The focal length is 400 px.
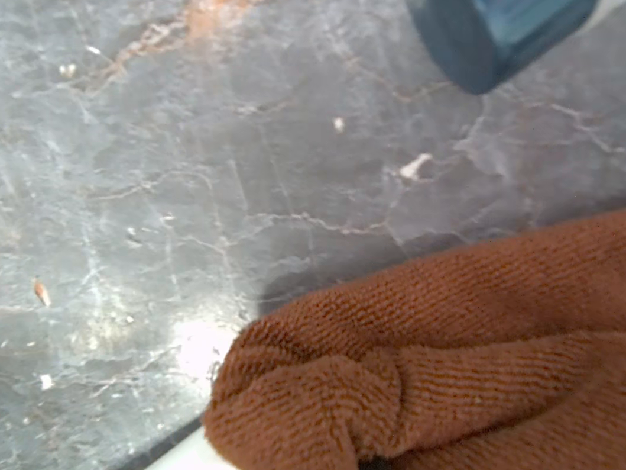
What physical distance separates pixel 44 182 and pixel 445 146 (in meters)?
0.098

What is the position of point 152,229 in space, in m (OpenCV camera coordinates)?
(-0.041, -0.001, 0.101)

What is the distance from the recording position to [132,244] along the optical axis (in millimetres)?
102

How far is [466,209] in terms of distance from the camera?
0.095 m

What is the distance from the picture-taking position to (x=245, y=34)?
0.297 ft

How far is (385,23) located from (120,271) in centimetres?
8.5

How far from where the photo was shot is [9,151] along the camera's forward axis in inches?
3.92

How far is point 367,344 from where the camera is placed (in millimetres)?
87

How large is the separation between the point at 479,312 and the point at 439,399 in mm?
21

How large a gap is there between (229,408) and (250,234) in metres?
0.040

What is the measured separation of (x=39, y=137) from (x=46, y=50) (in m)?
0.019

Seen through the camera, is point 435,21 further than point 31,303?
No

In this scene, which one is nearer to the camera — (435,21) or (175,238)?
(435,21)

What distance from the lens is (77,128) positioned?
3.83 inches

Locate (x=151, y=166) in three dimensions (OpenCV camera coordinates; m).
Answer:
(-0.039, -0.016, 0.098)

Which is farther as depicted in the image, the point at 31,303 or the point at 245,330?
the point at 31,303

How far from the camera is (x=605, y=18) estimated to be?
8.5cm

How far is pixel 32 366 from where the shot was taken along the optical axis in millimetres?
111

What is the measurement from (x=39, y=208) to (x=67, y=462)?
70mm

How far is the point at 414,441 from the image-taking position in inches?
3.13

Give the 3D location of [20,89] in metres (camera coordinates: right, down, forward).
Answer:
(-0.070, -0.032, 0.097)
